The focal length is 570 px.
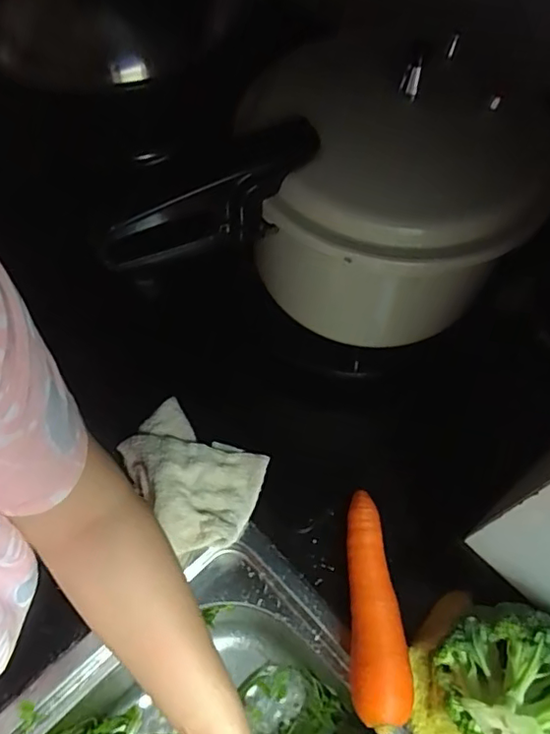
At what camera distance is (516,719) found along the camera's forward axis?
38.7 cm

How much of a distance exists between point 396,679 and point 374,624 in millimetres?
45

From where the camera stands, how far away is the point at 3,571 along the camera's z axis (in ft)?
1.23

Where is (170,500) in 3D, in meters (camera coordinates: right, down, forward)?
(-0.102, 0.131, 0.542)

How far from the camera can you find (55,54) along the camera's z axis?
26.71 inches

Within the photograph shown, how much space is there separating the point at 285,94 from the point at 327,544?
407mm

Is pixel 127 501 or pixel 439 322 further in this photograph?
pixel 439 322

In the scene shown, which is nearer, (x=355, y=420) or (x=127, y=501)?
(x=127, y=501)

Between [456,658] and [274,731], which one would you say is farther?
[274,731]

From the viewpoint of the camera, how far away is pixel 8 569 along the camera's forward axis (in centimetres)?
37.7

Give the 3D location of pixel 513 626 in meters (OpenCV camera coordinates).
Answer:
(0.174, 0.191, 0.406)

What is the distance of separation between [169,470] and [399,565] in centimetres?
29.5

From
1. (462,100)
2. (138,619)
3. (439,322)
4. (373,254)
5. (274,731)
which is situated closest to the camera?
(138,619)

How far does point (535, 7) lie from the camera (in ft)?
2.29

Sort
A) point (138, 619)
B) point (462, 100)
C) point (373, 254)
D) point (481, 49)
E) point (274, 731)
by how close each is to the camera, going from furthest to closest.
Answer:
point (481, 49) → point (274, 731) → point (462, 100) → point (373, 254) → point (138, 619)

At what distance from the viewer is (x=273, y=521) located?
0.57 metres

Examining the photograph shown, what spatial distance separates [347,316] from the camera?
0.55 metres

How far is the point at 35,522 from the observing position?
376mm

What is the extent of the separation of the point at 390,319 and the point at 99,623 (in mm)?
353

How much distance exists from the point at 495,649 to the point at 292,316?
344 millimetres

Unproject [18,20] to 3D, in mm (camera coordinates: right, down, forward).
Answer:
(-302, -404, 687)

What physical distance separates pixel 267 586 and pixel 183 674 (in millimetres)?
181

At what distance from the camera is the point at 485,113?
1.549ft
